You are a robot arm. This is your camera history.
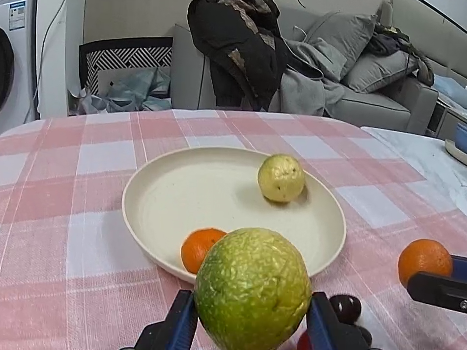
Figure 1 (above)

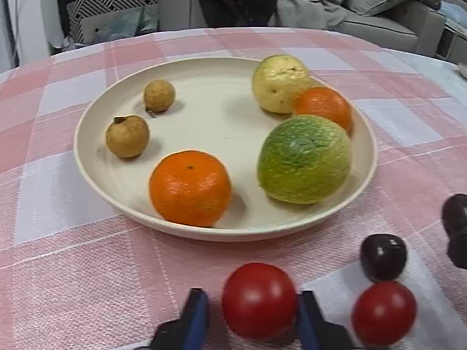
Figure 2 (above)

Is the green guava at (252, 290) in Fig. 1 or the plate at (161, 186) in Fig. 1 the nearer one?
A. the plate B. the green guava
B. the green guava
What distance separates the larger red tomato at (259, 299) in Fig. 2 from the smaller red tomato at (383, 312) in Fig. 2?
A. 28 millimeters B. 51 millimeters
B. 51 millimeters
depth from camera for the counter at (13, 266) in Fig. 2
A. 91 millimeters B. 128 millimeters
B. 128 millimeters
